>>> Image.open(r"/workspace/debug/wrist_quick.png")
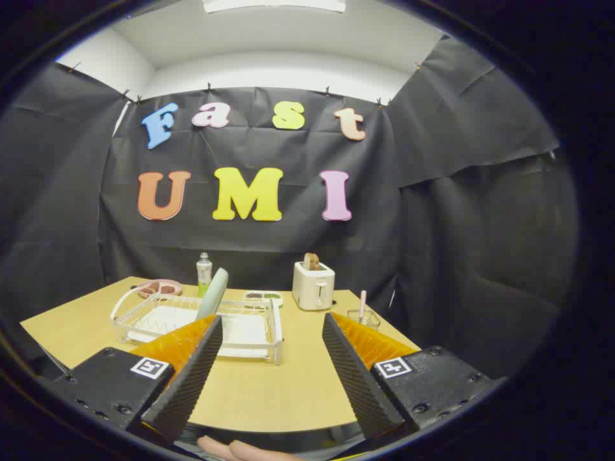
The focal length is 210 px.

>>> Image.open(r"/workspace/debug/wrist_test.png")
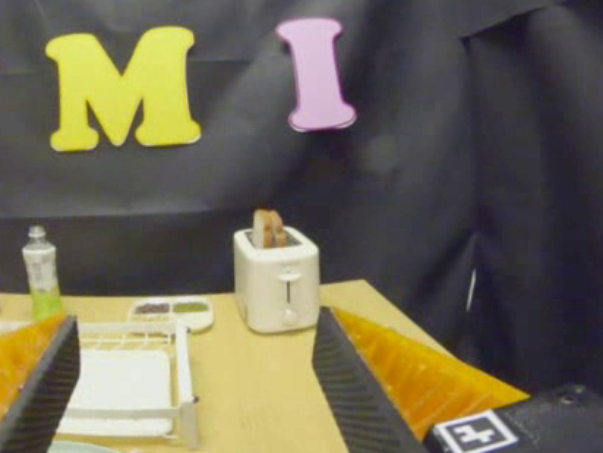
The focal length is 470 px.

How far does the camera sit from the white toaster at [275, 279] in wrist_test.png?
~777 mm
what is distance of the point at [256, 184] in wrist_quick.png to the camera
~1019 mm
